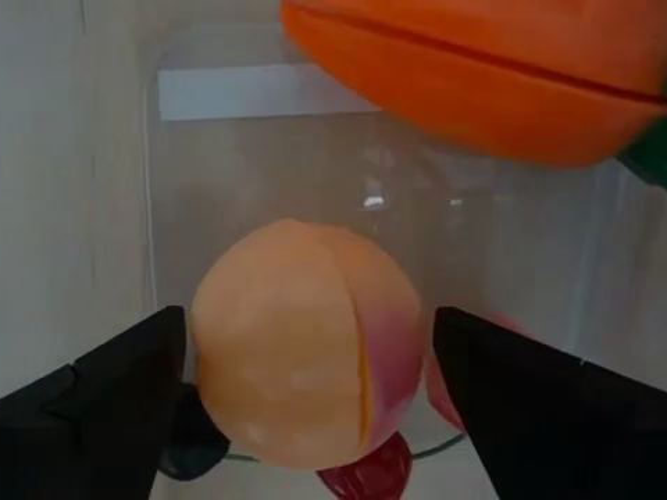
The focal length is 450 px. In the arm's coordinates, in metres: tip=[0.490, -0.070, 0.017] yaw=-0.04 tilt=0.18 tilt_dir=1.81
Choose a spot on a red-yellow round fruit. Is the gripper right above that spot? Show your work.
Red-yellow round fruit: at (302, 353)
Going straight down, the gripper lands at: (312, 332)
Error right in the picture ≈ -0.003 m
Error up in the picture ≈ 0.002 m
Picture right, in the arm's axes = (cos(yaw), sin(yaw)) = (cos(-0.04), sin(-0.04)) = (0.999, -0.040)
Picture up, in the arm's axes = (-sin(yaw), cos(yaw)) = (0.040, 0.999)
Move = error right × picture right + error up × picture up = -0.003 × (0.999, -0.040) + 0.002 × (0.040, 0.999) = (-0.003, 0.002) m
Target = tip + move = (0.490, -0.070) + (-0.003, 0.002) = (0.487, -0.068) m
Length of the move = √((-0.003)² + 0.002²) = 0.004 m
Lined up (within 0.02 m)? 0.004 < 0.02, so yes
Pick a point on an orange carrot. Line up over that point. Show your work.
Orange carrot: at (491, 70)
Going straight down, the gripper lands at: (312, 332)
Error right in the picture ≈ 0.030 m
Error up in the picture ≈ 0.056 m
Picture right, in the arm's axes = (cos(yaw), sin(yaw)) = (cos(-0.04), sin(-0.04)) = (0.999, -0.040)
Picture up, in the arm's axes = (-sin(yaw), cos(yaw)) = (0.040, 0.999)
Move = error right × picture right + error up × picture up = 0.030 × (0.999, -0.040) + 0.056 × (0.040, 0.999) = (0.032, 0.055) m
Target = tip + move = (0.490, -0.070) + (0.032, 0.055) = (0.522, -0.015) m
Length of the move = √(0.032² + 0.055²) = 0.064 m
Lined up to begin with (within 0.02 m)? 0.064 ≥ 0.02, so no
